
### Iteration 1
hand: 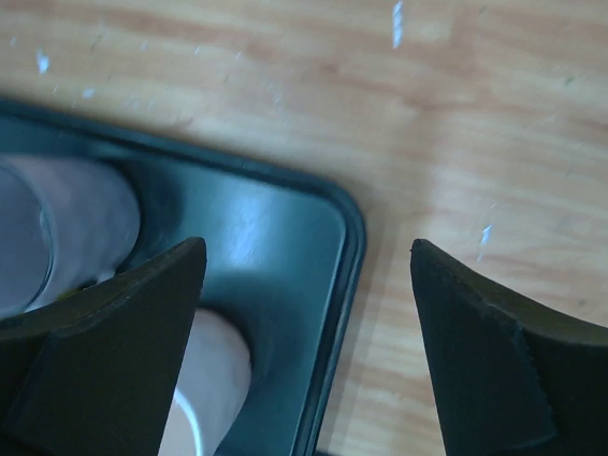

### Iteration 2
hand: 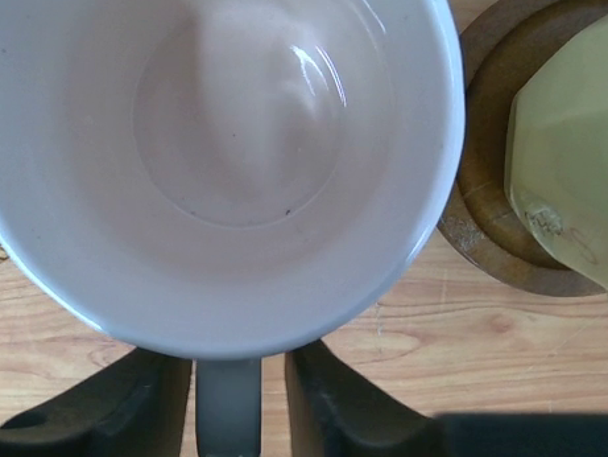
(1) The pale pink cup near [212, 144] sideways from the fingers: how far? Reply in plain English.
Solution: About 0.007 m to the left, I think.
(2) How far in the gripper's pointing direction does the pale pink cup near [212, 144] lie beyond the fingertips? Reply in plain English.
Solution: 0.042 m or so.
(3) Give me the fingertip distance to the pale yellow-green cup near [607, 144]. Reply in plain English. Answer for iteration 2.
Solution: Something like 0.099 m.
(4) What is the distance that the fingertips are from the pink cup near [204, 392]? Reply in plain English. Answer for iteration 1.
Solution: About 0.125 m.
